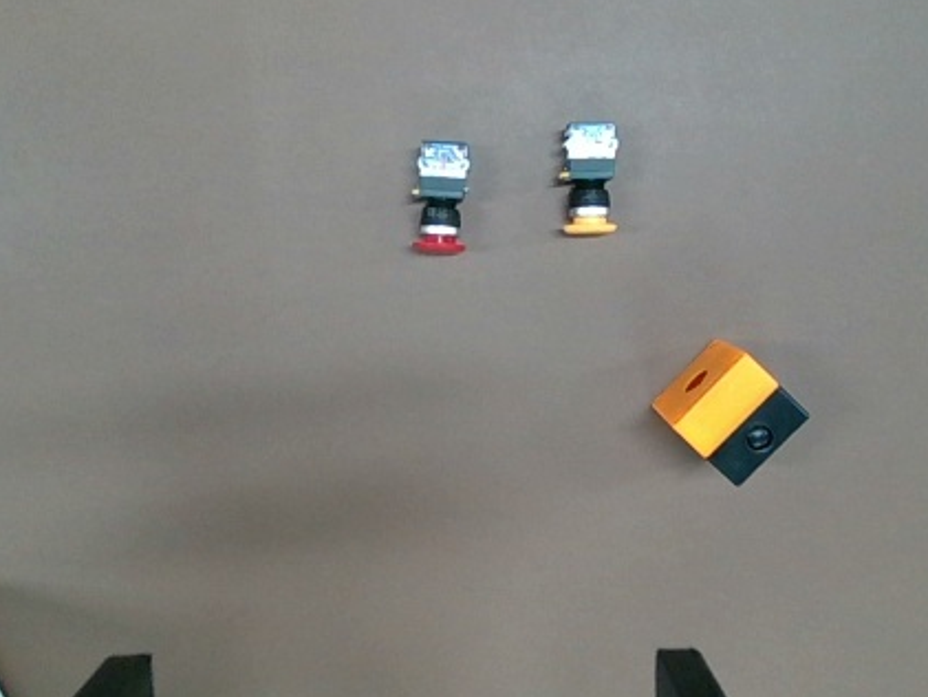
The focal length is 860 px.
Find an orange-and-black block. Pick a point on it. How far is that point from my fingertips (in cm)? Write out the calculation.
Where the fingertips would meet: at (405, 667), depth ≈ 16.4 cm
Orange-and-black block: at (728, 406), depth ≈ 58.3 cm
Forward = object depth - fingertip depth = 58.3 - 16.4 = 41.9 cm
Right of the fingertips ≈ 19.3 cm
Down from the fingertips ≈ -2.5 cm
Distance = √(forward² + right² + down²) = √(41.9² + 19.3² + (-2.5)²) = 46.2 cm
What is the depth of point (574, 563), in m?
0.683
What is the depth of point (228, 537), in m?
0.680
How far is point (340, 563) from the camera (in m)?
0.683
